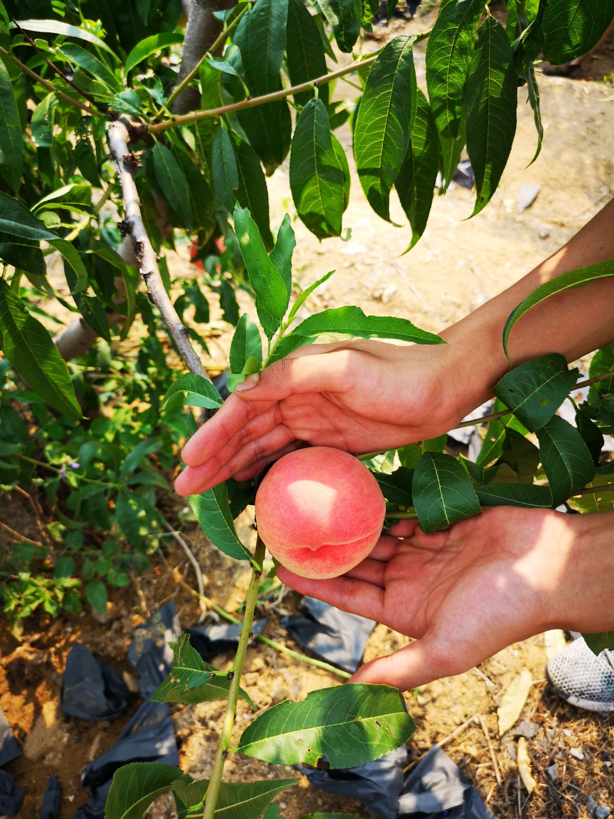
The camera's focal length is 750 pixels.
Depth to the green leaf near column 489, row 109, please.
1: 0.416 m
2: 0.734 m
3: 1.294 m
1
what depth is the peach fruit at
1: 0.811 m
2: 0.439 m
2
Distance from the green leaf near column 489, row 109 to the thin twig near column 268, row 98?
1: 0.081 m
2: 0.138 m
2
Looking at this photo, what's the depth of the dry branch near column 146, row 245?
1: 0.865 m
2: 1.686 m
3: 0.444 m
3
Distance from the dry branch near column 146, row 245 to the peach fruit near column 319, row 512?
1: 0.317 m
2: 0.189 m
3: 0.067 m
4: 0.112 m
2
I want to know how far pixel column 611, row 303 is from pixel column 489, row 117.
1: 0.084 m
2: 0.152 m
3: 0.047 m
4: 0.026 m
2
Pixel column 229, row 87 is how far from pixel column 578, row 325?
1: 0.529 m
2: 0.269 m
2
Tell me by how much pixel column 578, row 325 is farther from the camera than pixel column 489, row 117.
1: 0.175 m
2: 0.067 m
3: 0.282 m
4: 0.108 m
2
